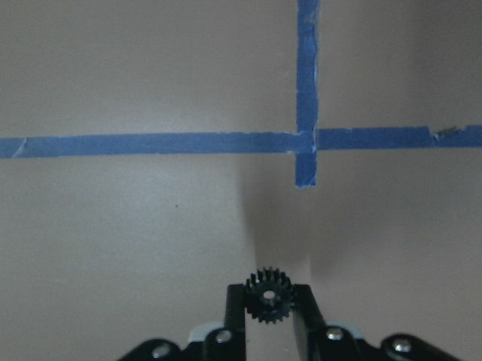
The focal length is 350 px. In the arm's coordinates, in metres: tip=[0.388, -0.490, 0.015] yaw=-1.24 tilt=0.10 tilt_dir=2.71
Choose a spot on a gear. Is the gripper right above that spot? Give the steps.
Gear: at (269, 291)
Going straight down, the gripper lands at: (268, 306)
Offset right in the picture ≈ 0.000 m
Offset up in the picture ≈ 0.012 m
Picture right, in the arm's axes = (cos(yaw), sin(yaw)) = (cos(-1.24), sin(-1.24)) = (0.325, -0.946)
Picture up, in the arm's axes = (-sin(yaw), cos(yaw)) = (0.946, 0.325)
Move = offset right × picture right + offset up × picture up = 0.000 × (0.325, -0.946) + 0.012 × (0.946, 0.325) = (0.011, 0.004) m
New position = tip + move = (0.388, -0.490) + (0.011, 0.004) = (0.399, -0.486) m
Distance to move = √(0.011² + 0.004²) = 0.012 m
Lined up (within 0.02 m)? 0.012 < 0.02, so yes
